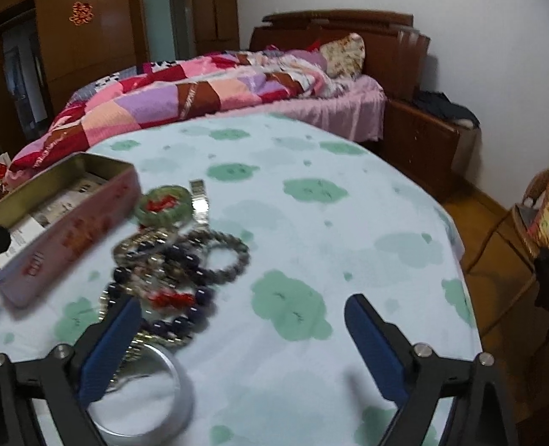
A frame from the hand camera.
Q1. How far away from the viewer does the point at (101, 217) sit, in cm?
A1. About 21.8 centimetres.

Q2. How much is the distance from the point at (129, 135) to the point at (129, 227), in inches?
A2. They're about 11.4 inches apart.

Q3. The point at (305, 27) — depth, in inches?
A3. It's 71.5 inches away.

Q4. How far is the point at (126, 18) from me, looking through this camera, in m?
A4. It's roughly 1.968 metres from the lens.

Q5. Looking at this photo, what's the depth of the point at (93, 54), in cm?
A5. Around 198.6 centimetres.

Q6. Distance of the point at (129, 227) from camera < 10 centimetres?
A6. No.

